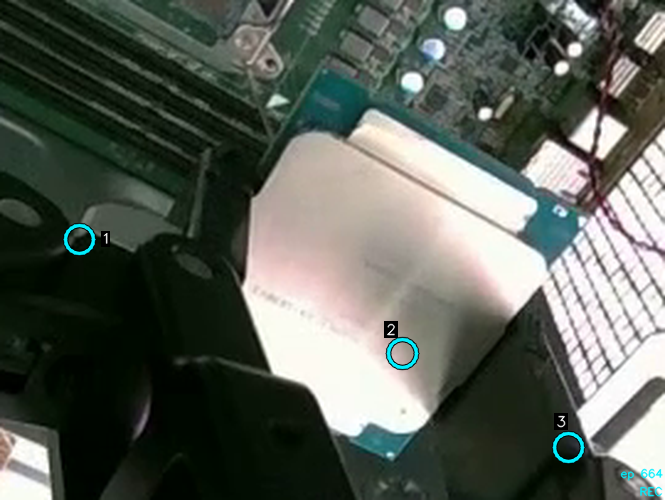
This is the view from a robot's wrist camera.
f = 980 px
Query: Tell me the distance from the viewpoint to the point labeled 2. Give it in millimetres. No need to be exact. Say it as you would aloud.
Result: one hundred forty-nine millimetres
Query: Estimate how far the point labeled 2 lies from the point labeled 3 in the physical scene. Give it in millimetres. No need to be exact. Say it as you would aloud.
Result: thirty millimetres
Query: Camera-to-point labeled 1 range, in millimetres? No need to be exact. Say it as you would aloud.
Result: one hundred eighteen millimetres
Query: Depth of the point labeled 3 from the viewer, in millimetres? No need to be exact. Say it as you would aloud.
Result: one hundred twenty-nine millimetres
